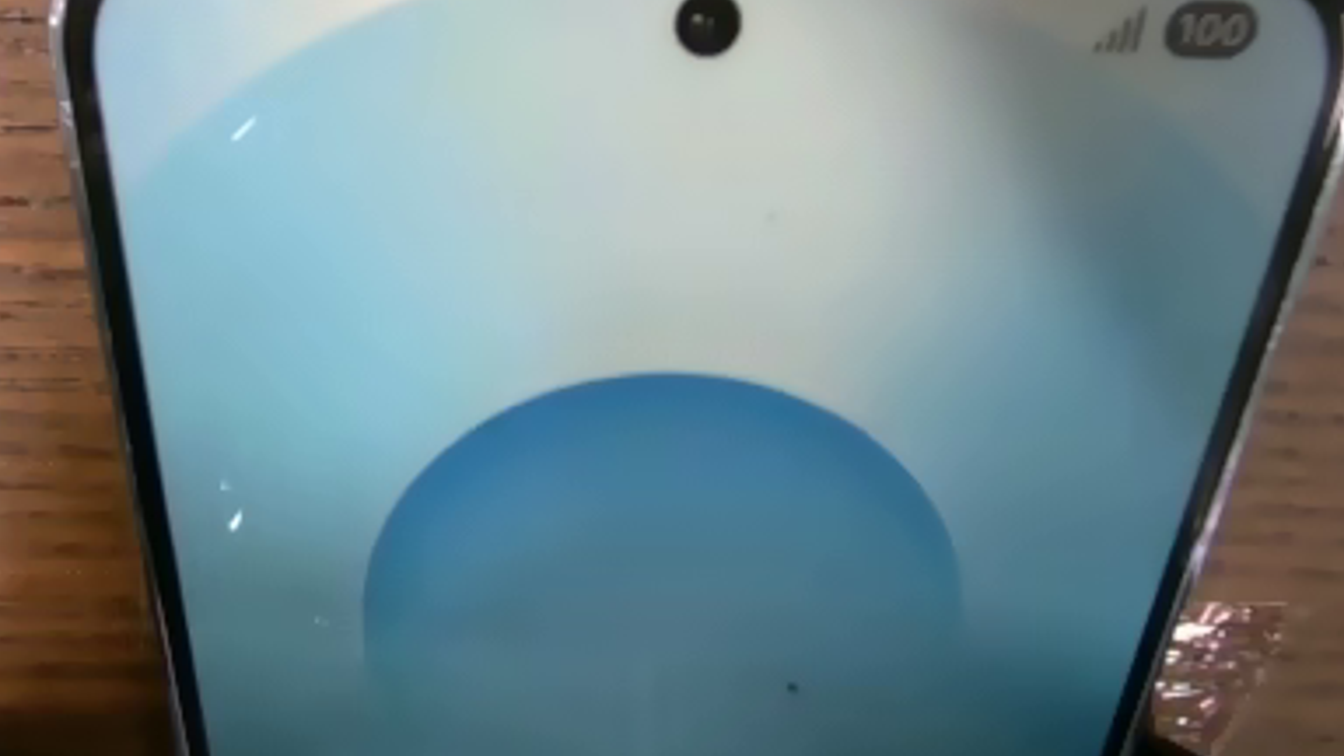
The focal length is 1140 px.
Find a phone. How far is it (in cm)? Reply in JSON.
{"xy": [694, 250], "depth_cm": 6.5}
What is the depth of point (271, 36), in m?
0.060
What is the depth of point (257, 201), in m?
0.064
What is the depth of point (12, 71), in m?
0.069
